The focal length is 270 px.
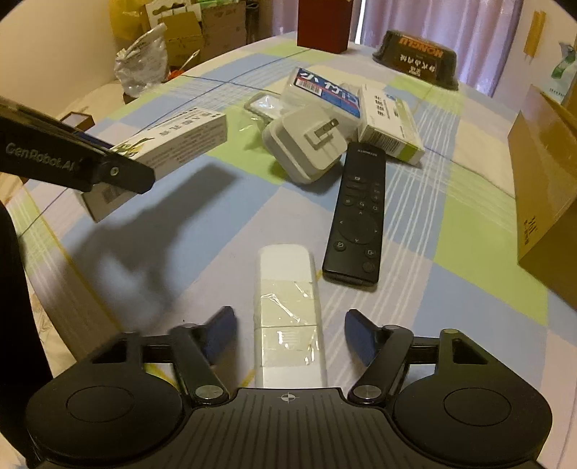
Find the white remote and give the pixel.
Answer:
(287, 318)

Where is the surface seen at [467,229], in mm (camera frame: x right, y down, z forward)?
(171, -20, 215)

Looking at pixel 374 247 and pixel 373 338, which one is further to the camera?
pixel 374 247

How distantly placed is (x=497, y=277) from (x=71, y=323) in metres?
0.354

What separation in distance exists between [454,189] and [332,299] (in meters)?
0.193

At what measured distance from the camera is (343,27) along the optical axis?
437 millimetres

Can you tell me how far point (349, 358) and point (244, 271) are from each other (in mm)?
90

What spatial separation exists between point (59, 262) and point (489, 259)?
1.281 feet

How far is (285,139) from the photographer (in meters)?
0.202

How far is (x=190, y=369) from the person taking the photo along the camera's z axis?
64mm

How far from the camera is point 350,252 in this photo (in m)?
0.180

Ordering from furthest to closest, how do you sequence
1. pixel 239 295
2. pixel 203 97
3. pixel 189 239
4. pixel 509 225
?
1. pixel 203 97
2. pixel 509 225
3. pixel 189 239
4. pixel 239 295

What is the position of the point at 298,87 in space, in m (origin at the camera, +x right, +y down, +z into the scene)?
(0.010, -0.153, 0.221)

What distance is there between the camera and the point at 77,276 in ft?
0.568

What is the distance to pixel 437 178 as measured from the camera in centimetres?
25.4

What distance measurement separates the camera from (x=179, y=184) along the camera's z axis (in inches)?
9.13

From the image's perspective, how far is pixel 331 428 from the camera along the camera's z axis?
0.146 feet

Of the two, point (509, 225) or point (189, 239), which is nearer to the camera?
point (189, 239)
